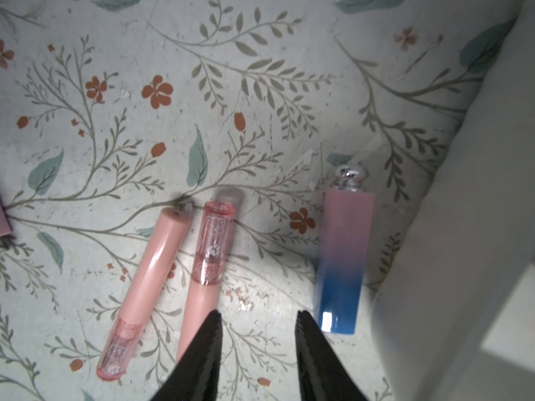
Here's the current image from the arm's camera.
Q1. Would the gripper have to move left or right to meet the peach gloss tube at 172,223?
A1. left

